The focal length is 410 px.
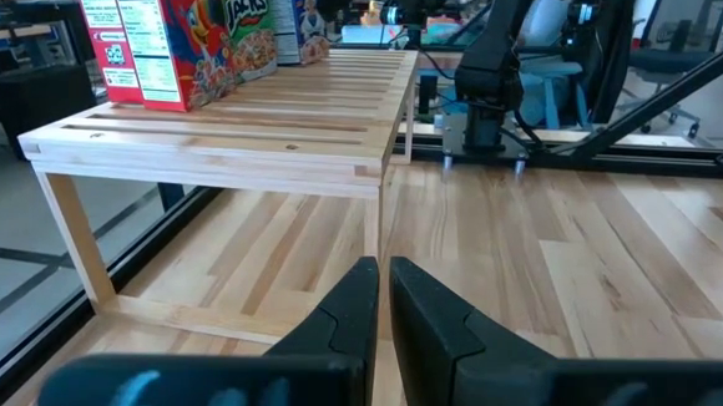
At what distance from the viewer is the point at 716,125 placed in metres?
3.199

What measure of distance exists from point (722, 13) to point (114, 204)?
14.254 feet

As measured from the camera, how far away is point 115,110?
0.320 meters

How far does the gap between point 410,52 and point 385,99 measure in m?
0.241

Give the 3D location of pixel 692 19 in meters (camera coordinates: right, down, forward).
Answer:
(2.487, -1.383, 3.089)

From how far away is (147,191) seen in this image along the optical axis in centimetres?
243.5

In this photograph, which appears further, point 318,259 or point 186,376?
point 318,259

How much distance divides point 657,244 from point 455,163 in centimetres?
28.3

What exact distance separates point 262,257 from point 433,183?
27.2 cm

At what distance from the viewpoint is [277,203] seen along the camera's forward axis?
0.530 meters

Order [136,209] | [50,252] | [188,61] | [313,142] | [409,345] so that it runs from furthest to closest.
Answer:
[136,209] > [50,252] > [188,61] > [313,142] > [409,345]

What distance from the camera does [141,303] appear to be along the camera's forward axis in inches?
14.04

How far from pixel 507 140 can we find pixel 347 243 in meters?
0.343

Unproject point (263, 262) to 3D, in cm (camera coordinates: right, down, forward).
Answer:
(-10.3, 6.2, 42.0)

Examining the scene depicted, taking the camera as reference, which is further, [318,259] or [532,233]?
[532,233]

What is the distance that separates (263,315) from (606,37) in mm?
1724

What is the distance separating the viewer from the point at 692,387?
0.036 meters

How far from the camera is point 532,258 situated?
424mm

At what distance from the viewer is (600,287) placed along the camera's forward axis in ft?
1.263

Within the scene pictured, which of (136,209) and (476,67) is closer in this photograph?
(476,67)

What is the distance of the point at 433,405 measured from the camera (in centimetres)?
6.9

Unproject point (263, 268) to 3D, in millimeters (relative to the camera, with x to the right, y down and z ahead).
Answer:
(-101, 67, 412)

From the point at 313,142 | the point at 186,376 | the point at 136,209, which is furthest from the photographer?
the point at 136,209
